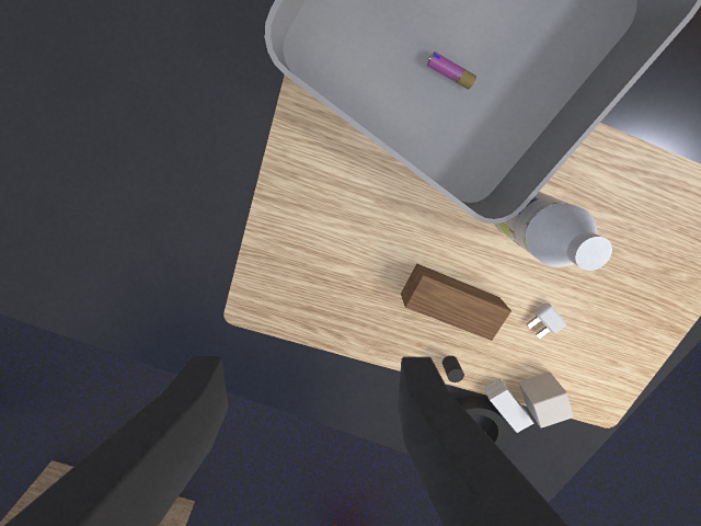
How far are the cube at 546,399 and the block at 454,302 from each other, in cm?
approx. 19.5 centimeters
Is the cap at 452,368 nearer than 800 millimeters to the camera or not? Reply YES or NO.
YES
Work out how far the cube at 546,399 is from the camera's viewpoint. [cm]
approx. 49.5 centimeters
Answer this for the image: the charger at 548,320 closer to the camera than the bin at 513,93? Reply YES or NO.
NO
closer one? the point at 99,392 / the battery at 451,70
the battery at 451,70
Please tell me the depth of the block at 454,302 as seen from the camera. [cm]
approx. 44.6 centimeters
